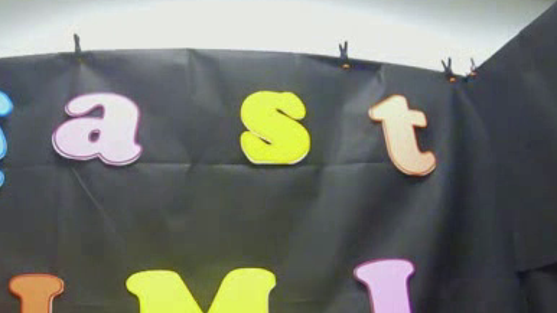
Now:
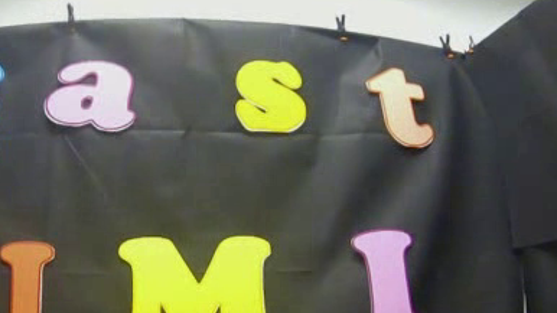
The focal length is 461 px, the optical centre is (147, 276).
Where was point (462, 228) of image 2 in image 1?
[465, 255]
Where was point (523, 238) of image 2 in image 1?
[525, 262]
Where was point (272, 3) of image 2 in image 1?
[274, 31]
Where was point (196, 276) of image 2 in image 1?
[203, 307]
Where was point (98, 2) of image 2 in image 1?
[104, 31]
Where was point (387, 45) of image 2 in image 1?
[389, 71]
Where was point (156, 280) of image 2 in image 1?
[163, 312]
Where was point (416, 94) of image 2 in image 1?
[418, 121]
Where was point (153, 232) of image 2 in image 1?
[160, 265]
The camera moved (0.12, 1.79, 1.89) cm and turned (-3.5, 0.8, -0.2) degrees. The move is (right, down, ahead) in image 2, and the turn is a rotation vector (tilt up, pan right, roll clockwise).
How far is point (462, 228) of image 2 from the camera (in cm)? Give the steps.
Match in image 1: (465, 255)
Lens distortion: too large to triangulate
Depth by eye: about 103.6 cm
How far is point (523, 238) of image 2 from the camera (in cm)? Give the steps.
Match in image 1: (525, 262)
Lens distortion: too large to triangulate
Depth by eye: about 96.6 cm
